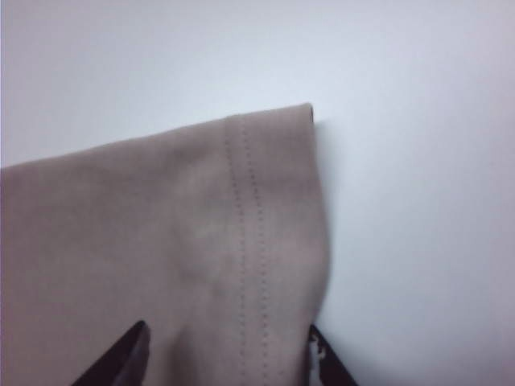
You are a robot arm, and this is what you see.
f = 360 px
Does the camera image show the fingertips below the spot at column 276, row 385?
no
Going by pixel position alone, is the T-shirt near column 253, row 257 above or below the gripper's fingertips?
above
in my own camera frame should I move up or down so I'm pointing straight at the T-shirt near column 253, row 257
up
